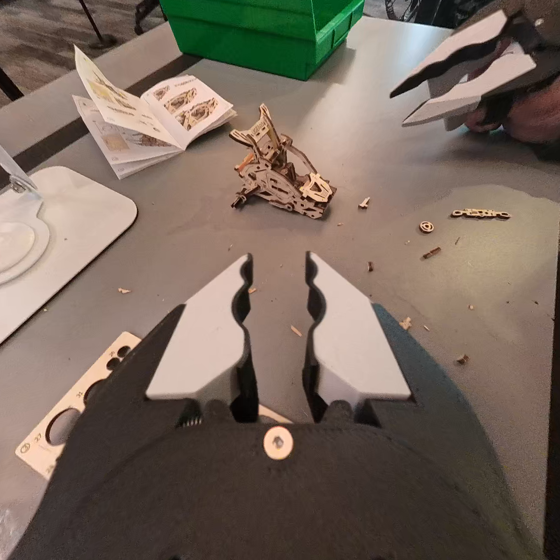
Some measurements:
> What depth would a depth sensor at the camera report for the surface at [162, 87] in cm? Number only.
36.6
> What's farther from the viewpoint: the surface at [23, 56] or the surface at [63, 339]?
surface at [23, 56]
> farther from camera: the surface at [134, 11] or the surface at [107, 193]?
surface at [134, 11]
